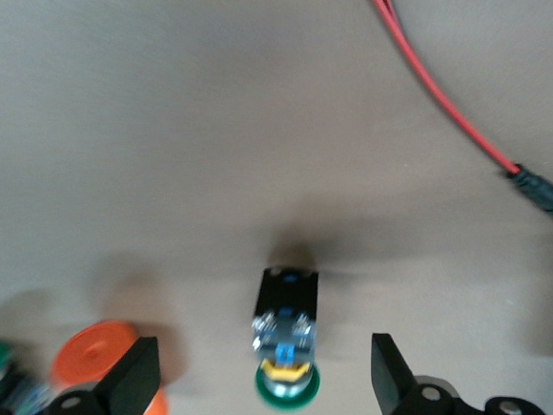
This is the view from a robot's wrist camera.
Which is farther from the spot the photo was taken from, the spot at (233, 61) or the green-capped button at (287, 339)?
green-capped button at (287, 339)
How far is the spot at (442, 295) from me, looking through this camera? Use centimetres.
19.0
how far away is the green-capped button at (287, 339) from the spot at (272, 125)
Use centimetres.
9.8
How far is the spot at (437, 150) from where the picture was taken? Use centimetres.
14.6
